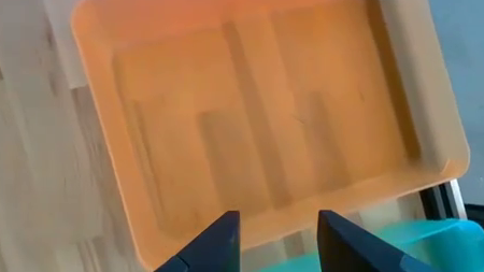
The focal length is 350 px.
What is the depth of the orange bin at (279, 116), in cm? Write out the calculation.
Physical size ~ 27.9 cm
Edge pixels: (106, 139), (437, 46)
Size in pixels = sqrt((437 - 106)**2 + (139 - 46)**2) = 344 px
Distance = focal length * physical size / size in pixels = 350 * 27.9 / 344 = 28.4 cm
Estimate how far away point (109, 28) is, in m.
0.262
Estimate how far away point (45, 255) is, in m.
0.270
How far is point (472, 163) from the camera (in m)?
1.298
